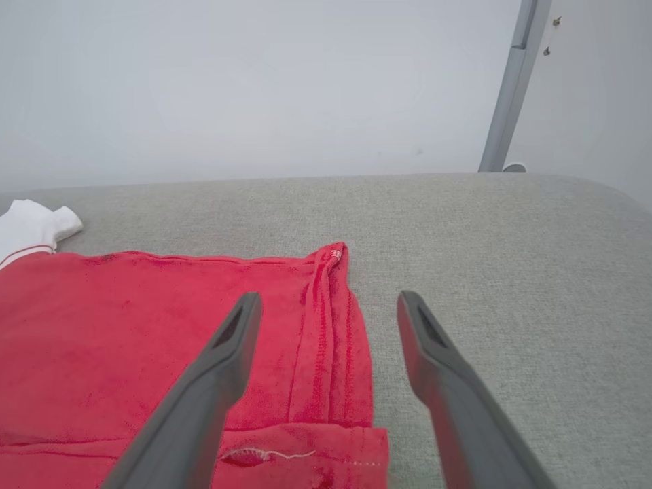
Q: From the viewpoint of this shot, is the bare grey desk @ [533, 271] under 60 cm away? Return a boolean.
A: True
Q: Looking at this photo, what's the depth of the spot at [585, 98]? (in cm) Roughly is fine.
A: 52 cm.
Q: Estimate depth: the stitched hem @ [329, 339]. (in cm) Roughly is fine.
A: 22 cm.
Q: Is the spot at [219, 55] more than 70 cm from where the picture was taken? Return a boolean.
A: False
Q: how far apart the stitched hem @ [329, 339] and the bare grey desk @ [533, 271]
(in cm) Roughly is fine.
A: 18 cm.
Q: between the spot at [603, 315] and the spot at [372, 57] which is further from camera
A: The spot at [372, 57].
